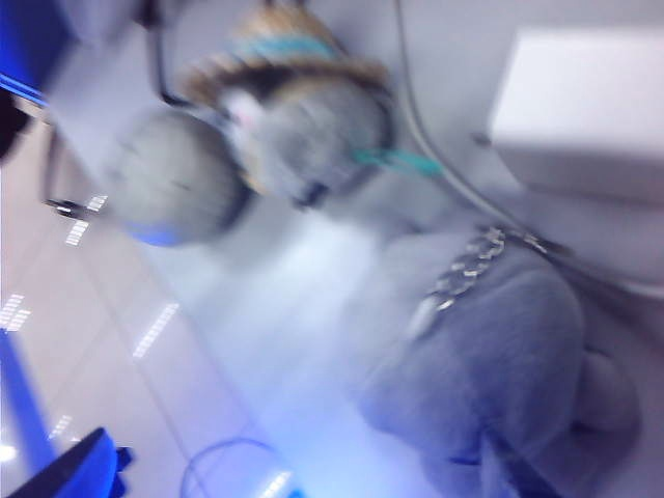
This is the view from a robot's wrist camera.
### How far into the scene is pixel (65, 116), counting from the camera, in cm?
34.0cm

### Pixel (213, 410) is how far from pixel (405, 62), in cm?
116.9cm

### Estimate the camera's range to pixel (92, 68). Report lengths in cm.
33.4cm

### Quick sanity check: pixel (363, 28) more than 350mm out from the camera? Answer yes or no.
no

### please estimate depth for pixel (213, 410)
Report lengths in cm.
120.1cm

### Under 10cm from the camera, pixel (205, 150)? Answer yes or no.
no

